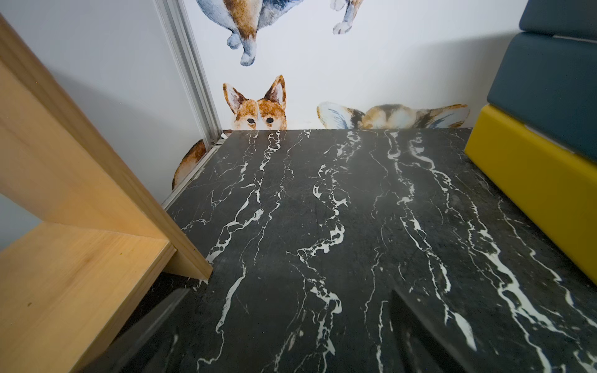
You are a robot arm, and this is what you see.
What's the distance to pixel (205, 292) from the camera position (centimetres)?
Pixel (205, 292) sits about 20.5 cm away.
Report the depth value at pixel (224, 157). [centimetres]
Around 40.0 cm.
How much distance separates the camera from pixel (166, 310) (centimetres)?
Estimated at 7.2 cm.
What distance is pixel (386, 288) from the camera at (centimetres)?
Somewhere near 19.0 cm.
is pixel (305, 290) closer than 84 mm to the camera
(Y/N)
N
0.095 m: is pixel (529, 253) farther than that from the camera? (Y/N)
Y
